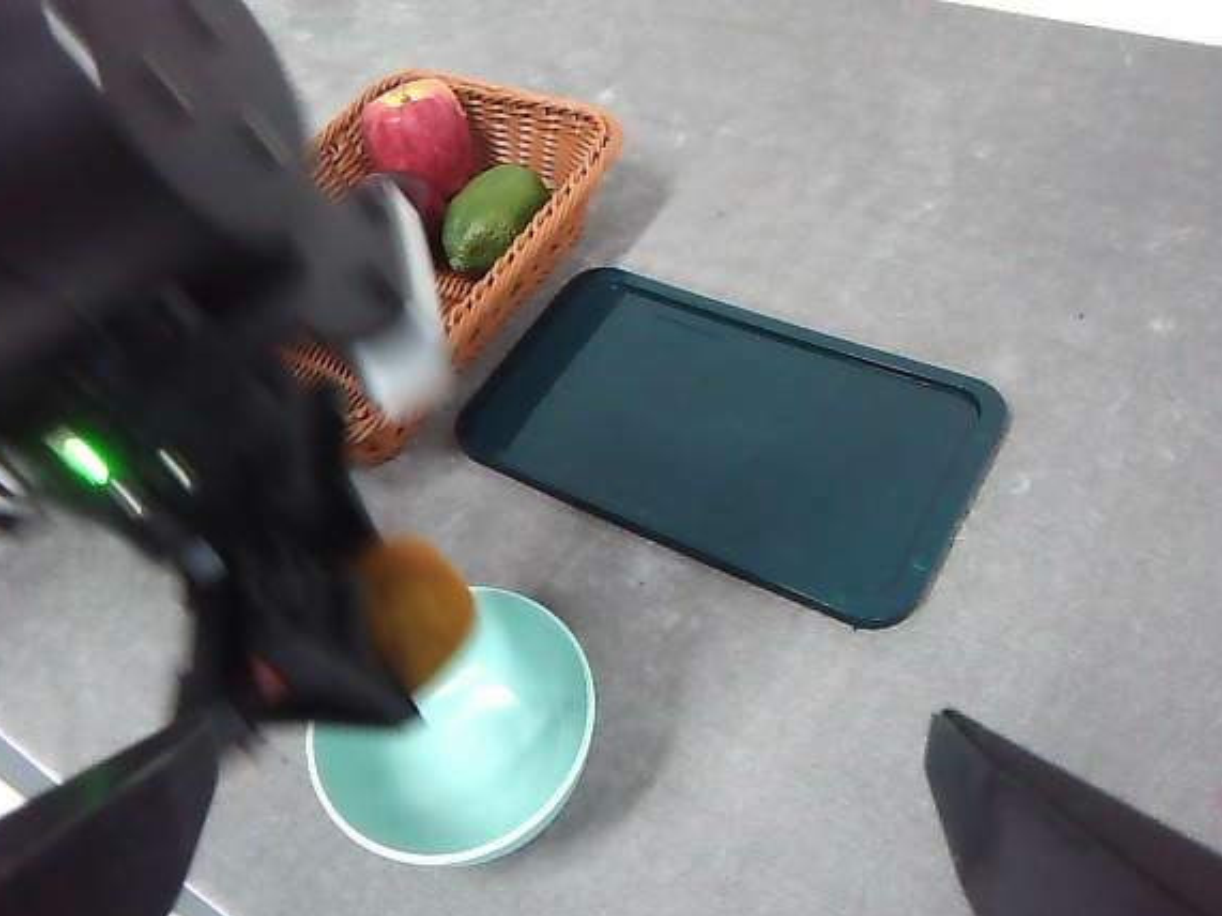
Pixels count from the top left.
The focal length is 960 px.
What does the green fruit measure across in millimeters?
45
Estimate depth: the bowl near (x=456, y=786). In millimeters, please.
432
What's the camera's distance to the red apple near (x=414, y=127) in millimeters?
601
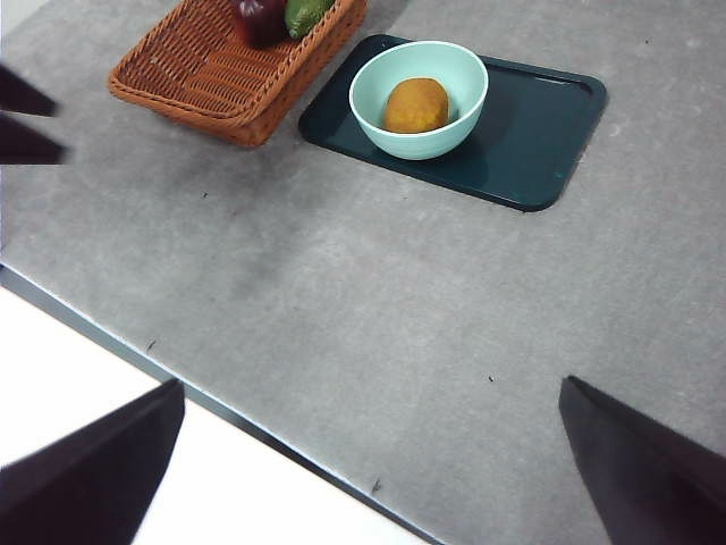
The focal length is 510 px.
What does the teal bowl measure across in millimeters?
119
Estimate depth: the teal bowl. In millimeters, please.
472
